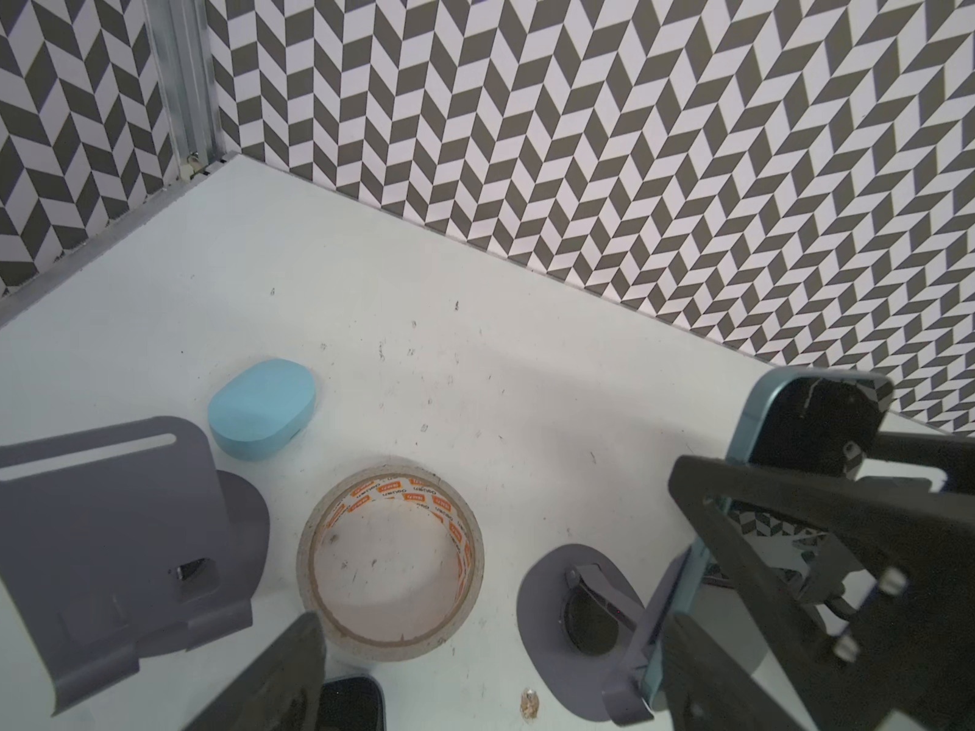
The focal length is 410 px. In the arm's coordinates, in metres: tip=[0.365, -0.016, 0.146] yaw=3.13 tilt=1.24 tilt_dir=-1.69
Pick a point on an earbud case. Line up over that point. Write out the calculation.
Earbud case: pixel (261, 409)
Going straight down, the gripper lands at: (392, 723)
Error right in the picture ≈ -0.096 m
Error up in the picture ≈ 0.127 m
Picture right, in the arm's axes = (cos(yaw), sin(yaw)) = (cos(3.13), sin(3.13)) = (-1.000, 0.012)
Picture up, in the arm's axes = (-sin(yaw), cos(yaw)) = (-0.012, -1.000)
Move = error right × picture right + error up × picture up = -0.096 × (-1.000, 0.012) + 0.127 × (-0.012, -1.000) = (0.094, -0.128) m
New position = tip + move = (0.365, -0.016) + (0.094, -0.128) = (0.459, -0.144) m
Distance to move = √(0.094² + (-0.128)²) = 0.159 m
Lined up before moving (within 0.02 m)? 0.159 ≥ 0.02, so no
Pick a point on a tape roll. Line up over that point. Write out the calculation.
Tape roll: pixel (393, 569)
Going straight down, the gripper lands at: (392, 723)
Error right in the picture ≈ -0.009 m
Error up in the picture ≈ 0.063 m
Picture right, in the arm's axes = (cos(yaw), sin(yaw)) = (cos(3.13), sin(3.13)) = (-1.000, 0.012)
Picture up, in the arm's axes = (-sin(yaw), cos(yaw)) = (-0.012, -1.000)
Move = error right × picture right + error up × picture up = -0.009 × (-1.000, 0.012) + 0.063 × (-0.012, -1.000) = (0.008, -0.063) m
New position = tip + move = (0.365, -0.016) + (0.008, -0.063) = (0.373, -0.079) m
Distance to move = √(0.008² + (-0.063)²) = 0.064 m
Lined up before moving (within 0.02 m)? 0.064 ≥ 0.02, so no
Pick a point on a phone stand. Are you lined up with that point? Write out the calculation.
Phone stand: pixel (553, 600)
Going straight down, the gripper lands at: (392, 723)
Error right in the picture ≈ 0.085 m
Error up in the picture ≈ 0.058 m
Picture right, in the arm's axes = (cos(yaw), sin(yaw)) = (cos(3.13), sin(3.13)) = (-1.000, 0.012)
Picture up, in the arm's axes = (-sin(yaw), cos(yaw)) = (-0.012, -1.000)
Move = error right × picture right + error up × picture up = 0.085 × (-1.000, 0.012) + 0.058 × (-0.012, -1.000) = (-0.086, -0.057) m
New position = tip + move = (0.365, -0.016) + (-0.086, -0.057) = (0.279, -0.073) m
Distance to move = √((-0.086)² + (-0.057)²) = 0.103 m
Lined up (within 0.02 m)? 0.103 ≥ 0.02, so no
